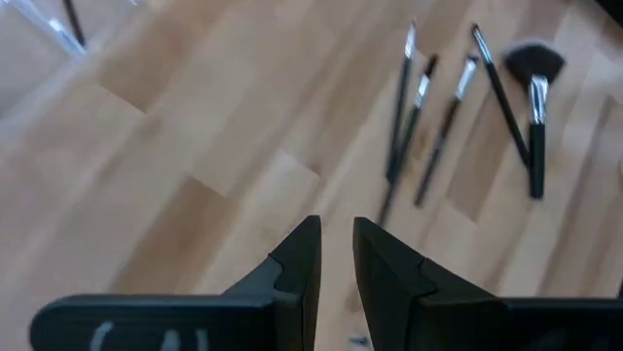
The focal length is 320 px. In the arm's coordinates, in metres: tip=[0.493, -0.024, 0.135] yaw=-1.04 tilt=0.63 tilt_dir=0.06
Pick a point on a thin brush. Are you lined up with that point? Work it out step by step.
Thin brush: pixel (424, 82)
Where the gripper would land if lowered straight down: (274, 239)
Gap right in the picture ≈ 0.125 m
Gap up in the picture ≈ 0.133 m
Picture right, in the arm's axes = (cos(yaw), sin(yaw)) = (cos(-1.04), sin(-1.04)) = (0.506, -0.862)
Picture up, in the arm's axes = (-sin(yaw), cos(yaw)) = (0.862, 0.506)
Move = gap right × picture right + gap up × picture up = 0.125 × (0.506, -0.862) + 0.133 × (0.862, 0.506) = (0.178, -0.040) m
Goal = tip + move = (0.493, -0.024) + (0.178, -0.040) = (0.671, -0.064) m
Distance to move = √(0.178² + (-0.040)²) = 0.182 m
Lined up (within 0.02 m)? 0.182 ≥ 0.02, so no
